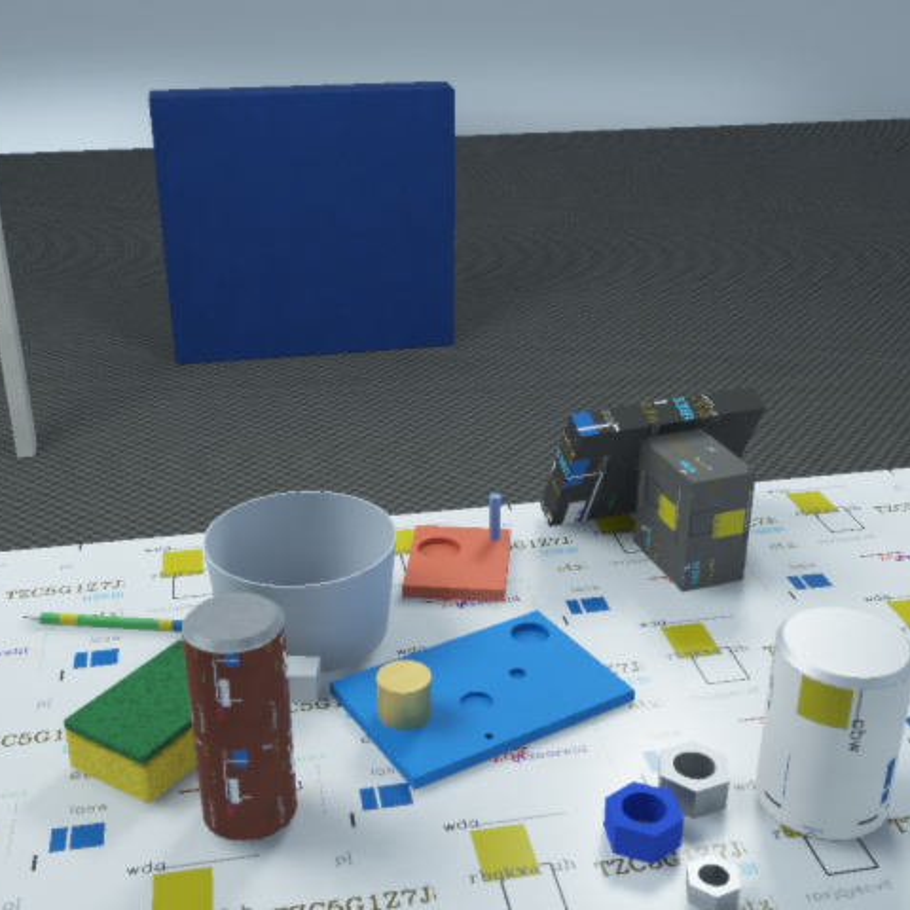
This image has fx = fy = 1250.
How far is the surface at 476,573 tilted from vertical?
90 degrees
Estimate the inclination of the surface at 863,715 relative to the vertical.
0 degrees
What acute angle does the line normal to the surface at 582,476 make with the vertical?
64 degrees
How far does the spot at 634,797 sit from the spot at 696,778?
5.7 cm
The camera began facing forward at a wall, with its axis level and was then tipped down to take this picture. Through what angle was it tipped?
26 degrees
